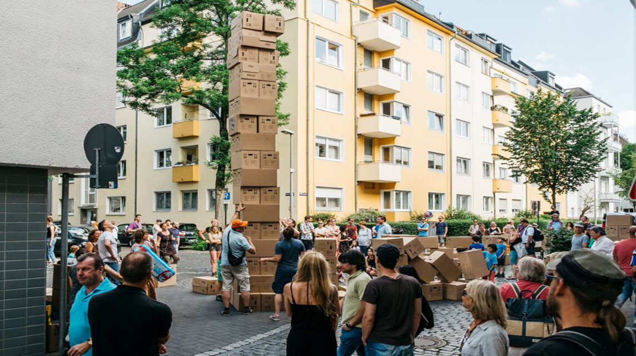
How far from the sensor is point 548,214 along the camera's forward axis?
164 feet

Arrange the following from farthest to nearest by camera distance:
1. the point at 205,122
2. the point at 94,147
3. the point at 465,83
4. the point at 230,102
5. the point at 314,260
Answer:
the point at 465,83, the point at 205,122, the point at 230,102, the point at 94,147, the point at 314,260

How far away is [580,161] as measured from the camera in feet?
101

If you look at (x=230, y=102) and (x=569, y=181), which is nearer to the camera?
(x=230, y=102)

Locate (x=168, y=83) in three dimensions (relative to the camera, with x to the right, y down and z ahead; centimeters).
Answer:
(-743, -470, 2689)

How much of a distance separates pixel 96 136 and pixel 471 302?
4.52 m

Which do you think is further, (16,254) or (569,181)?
(569,181)

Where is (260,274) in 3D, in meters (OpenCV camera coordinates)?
(-1.21, 2.04, 11.45)

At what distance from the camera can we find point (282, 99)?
3012 centimetres

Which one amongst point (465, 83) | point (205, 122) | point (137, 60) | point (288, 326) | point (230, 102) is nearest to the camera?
point (288, 326)

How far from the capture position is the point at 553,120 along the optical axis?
102 ft

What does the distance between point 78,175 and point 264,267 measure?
543 centimetres

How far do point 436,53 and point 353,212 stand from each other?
49.7ft

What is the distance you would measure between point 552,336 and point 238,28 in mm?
10872

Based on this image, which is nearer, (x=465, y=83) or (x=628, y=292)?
(x=628, y=292)

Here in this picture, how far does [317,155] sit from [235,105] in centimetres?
1883

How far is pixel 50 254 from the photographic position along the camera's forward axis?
1917 centimetres

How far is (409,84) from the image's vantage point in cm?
3669

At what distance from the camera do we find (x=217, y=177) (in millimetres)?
28531

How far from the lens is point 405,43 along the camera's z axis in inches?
1433

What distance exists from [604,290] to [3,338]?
701 cm

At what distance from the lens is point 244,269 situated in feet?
35.4

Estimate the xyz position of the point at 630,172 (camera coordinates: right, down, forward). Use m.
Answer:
(38.84, -0.66, 67.38)
